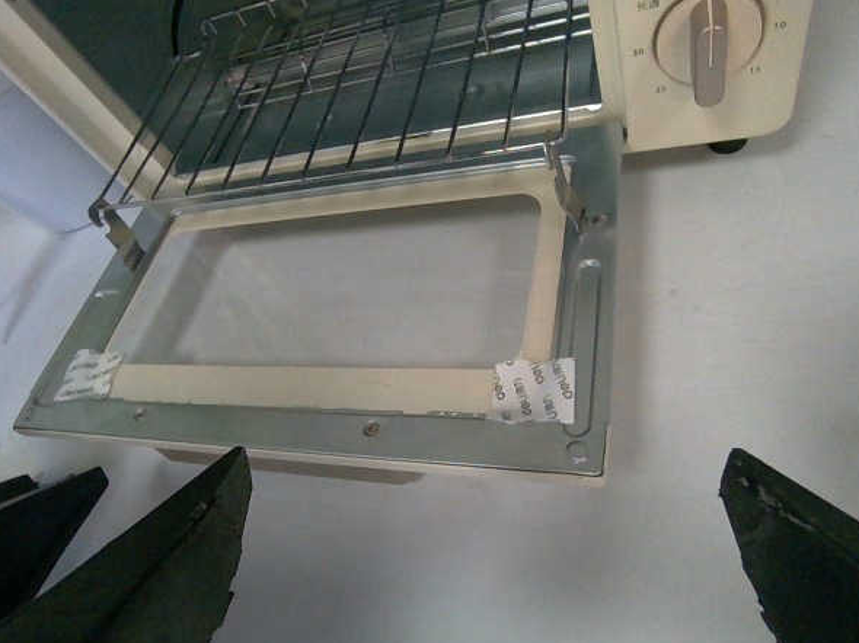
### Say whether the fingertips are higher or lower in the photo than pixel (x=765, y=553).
higher

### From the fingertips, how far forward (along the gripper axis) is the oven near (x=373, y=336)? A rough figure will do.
18 centimetres

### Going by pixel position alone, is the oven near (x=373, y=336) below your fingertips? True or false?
false

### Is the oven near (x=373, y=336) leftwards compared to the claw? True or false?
true

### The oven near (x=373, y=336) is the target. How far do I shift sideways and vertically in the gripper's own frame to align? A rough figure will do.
4 centimetres to the left, 8 centimetres down

